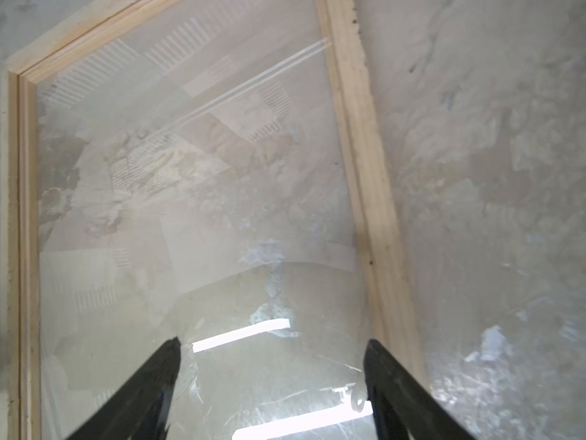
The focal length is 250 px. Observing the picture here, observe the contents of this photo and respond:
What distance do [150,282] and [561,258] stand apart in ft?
0.797

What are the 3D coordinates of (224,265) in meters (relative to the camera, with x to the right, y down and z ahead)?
(-0.048, 0.030, 0.169)

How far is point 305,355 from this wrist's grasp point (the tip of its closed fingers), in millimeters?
65

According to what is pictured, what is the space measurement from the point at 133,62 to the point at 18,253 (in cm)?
20.3

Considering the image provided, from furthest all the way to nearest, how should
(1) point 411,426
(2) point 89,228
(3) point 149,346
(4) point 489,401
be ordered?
(2) point 89,228, (3) point 149,346, (4) point 489,401, (1) point 411,426

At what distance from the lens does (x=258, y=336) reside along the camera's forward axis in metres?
0.160

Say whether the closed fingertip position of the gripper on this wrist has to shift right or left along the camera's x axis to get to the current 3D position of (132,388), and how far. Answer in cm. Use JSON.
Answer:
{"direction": "left", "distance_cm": 3.6}

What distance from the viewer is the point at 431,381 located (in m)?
0.135

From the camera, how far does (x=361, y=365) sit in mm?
144

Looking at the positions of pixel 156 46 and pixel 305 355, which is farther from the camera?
pixel 156 46

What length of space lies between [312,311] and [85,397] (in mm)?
209

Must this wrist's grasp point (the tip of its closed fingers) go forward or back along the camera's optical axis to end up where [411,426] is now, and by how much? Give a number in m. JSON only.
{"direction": "back", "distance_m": 0.026}

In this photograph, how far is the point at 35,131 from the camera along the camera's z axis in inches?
9.29

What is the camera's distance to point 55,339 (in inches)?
8.17

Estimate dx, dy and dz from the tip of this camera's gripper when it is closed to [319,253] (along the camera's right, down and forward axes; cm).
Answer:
(2.5, -3.1, 5.9)

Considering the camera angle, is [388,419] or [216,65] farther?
[216,65]

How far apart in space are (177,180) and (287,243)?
0.099 m

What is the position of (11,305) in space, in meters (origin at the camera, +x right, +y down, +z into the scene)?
(-0.255, 0.073, 0.202)

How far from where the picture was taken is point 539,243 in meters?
0.128

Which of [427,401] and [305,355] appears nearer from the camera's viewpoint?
[427,401]

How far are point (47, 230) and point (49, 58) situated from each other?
0.166m

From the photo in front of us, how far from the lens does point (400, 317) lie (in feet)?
0.446

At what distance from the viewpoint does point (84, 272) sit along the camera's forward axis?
20.3 centimetres

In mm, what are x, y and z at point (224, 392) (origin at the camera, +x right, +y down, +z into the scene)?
(-46, 108, 163)

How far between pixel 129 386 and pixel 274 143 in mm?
139

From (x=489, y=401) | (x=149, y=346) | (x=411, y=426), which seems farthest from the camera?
(x=149, y=346)

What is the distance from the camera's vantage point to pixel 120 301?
190mm
